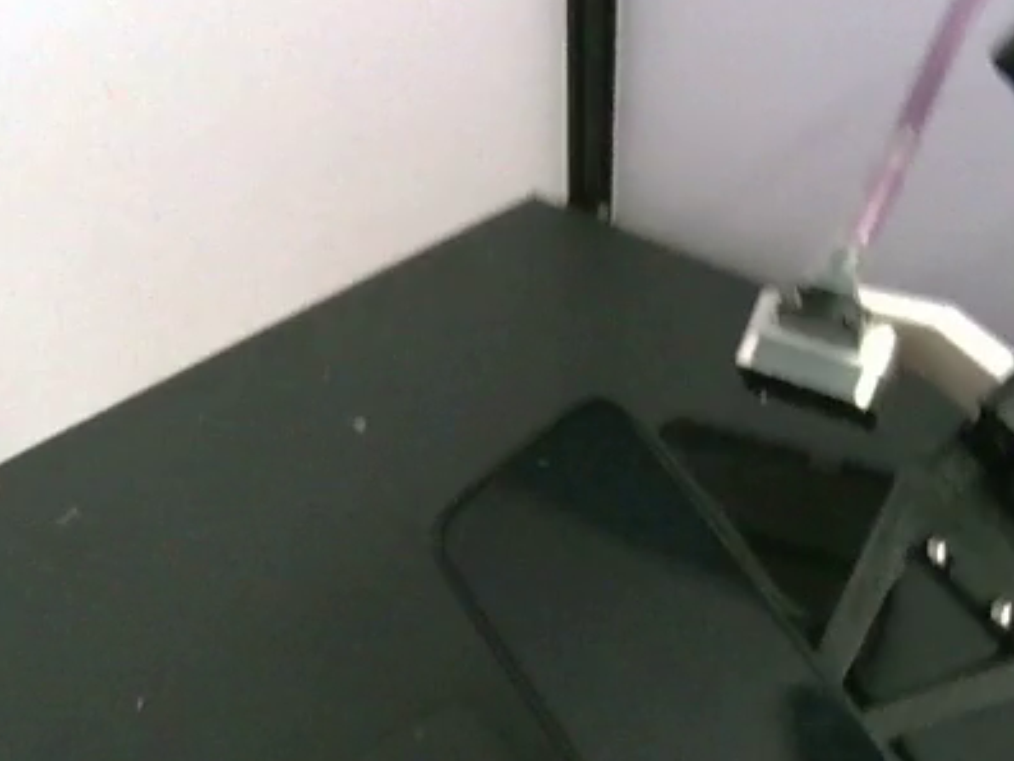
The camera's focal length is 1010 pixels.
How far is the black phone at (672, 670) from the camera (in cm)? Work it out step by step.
Real size: about 7.2 cm
Edges: (565, 748), (779, 595)
Apparent size = sqrt((779 - 565)^2 + (748 - 595)^2) = 263 px
Depth = focal length * real size / apparent size = 1010 * 7.2 / 263 = 27.7 cm
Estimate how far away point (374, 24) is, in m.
0.669
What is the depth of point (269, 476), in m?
0.596
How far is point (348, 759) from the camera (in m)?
0.449
